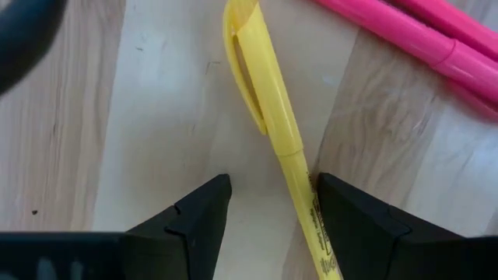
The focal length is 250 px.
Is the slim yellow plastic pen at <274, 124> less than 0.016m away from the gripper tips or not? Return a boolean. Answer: false
